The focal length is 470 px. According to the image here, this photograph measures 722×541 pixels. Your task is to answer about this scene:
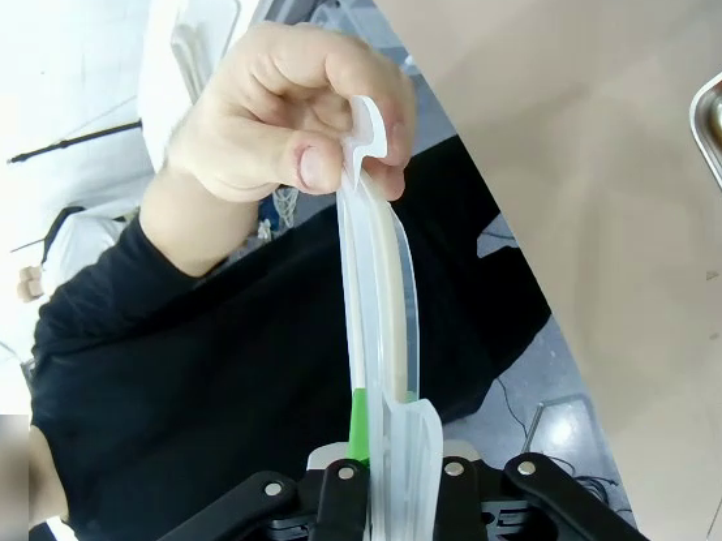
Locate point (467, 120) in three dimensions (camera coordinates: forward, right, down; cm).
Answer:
(49.1, 11.5, -16.4)

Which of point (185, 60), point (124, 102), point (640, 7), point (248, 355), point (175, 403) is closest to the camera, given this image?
point (640, 7)

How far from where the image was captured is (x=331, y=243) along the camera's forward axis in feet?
1.85

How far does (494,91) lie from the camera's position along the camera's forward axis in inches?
17.67

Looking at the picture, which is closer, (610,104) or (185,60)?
(610,104)

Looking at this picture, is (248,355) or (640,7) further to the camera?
(248,355)

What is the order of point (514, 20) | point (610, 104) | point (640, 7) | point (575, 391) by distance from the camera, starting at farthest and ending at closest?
point (575, 391) > point (514, 20) > point (610, 104) > point (640, 7)

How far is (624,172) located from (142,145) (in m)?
2.93

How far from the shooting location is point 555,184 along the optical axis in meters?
0.43

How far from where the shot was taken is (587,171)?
1.306 feet

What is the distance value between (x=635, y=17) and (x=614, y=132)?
106mm

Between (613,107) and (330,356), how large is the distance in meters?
0.39

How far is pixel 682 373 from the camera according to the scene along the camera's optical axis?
0.37 metres

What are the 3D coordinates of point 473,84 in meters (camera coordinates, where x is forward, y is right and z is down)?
(0.467, 0.118, -0.199)

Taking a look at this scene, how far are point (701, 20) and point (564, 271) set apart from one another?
11.15 inches

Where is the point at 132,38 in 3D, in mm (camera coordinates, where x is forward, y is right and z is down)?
(1979, -1148, -1167)

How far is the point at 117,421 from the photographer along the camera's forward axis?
422 millimetres

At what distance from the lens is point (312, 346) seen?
1.689ft

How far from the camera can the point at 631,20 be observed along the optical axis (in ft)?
1.01

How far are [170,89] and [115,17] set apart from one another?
3.508 feet

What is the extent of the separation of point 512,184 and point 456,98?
0.11 metres

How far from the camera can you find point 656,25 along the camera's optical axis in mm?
293

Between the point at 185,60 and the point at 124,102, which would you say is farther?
the point at 124,102
